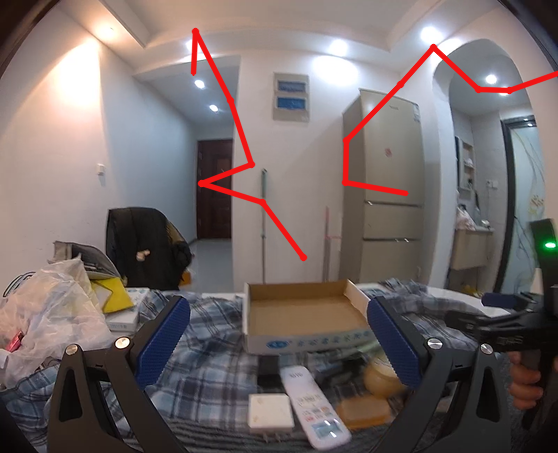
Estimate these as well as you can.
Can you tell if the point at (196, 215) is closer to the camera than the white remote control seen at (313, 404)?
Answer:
No.
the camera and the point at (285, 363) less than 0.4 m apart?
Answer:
Yes.
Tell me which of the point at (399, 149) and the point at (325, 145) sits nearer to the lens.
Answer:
Should be the point at (399, 149).
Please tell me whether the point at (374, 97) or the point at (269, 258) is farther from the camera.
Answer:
Probably the point at (269, 258).
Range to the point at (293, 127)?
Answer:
1.68 m from the camera.
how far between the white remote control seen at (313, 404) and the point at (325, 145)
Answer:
Just about 1.85 m.
